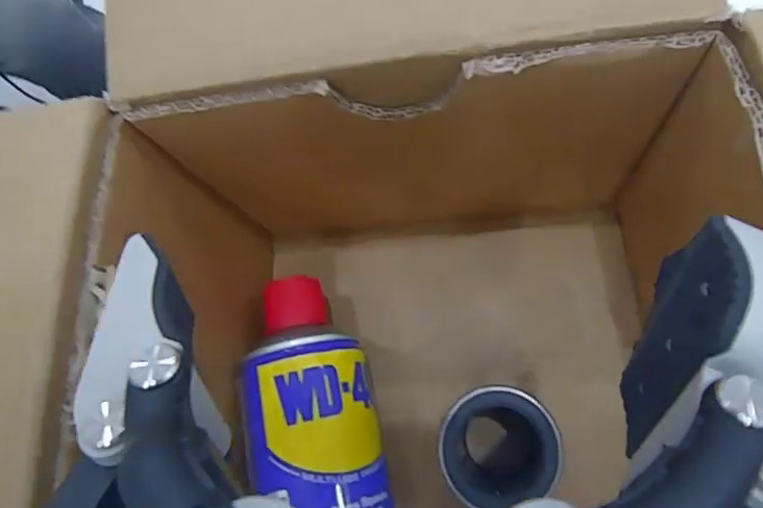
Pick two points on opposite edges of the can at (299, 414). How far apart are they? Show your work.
True size ≈ 6.0 cm
Edges: (243, 425), (372, 401)
Size in the image = √((372 − 243)² + (425 − 401)²) = 131 px
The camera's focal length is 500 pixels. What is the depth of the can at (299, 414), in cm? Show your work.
Depth = focal length × true size / size in the image = 500 × 6.0 / 131 = 22.9 cm
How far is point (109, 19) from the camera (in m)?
0.19
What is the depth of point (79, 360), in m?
0.16
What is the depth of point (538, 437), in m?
0.20
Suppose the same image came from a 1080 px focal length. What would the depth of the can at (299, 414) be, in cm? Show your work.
Depth = focal length × true size / size in the image = 1080 × 6.0 / 131 = 49.5 cm
